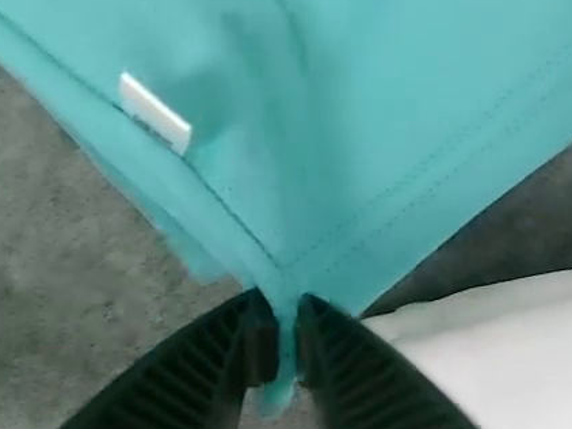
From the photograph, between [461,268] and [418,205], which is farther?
[461,268]

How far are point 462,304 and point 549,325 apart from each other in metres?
0.024

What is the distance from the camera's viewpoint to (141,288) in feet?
0.649

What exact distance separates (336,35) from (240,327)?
3.08 inches

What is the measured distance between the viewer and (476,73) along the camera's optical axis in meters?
0.155

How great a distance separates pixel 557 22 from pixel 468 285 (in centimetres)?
8.7

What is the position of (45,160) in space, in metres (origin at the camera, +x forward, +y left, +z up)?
(0.180, 0.069, 0.015)

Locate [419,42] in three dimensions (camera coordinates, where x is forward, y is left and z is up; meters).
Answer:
(0.153, -0.034, 0.044)

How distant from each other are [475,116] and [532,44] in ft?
0.074

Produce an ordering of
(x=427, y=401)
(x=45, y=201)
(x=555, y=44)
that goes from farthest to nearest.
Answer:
(x=45, y=201), (x=555, y=44), (x=427, y=401)

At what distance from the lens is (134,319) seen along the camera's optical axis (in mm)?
202

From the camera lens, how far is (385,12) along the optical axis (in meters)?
0.152

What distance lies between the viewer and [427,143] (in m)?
0.160

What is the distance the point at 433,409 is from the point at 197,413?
0.121ft

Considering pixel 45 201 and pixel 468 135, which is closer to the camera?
pixel 468 135

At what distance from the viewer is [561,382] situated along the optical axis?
0.169 metres

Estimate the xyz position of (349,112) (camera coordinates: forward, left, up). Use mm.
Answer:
(158, -16, 27)

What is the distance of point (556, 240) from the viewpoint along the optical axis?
0.630 feet

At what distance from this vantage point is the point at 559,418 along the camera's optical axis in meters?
0.172

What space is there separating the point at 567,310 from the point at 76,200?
143 millimetres

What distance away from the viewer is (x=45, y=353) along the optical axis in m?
0.207

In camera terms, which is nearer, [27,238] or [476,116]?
[476,116]

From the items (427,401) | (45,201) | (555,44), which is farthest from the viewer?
(45,201)
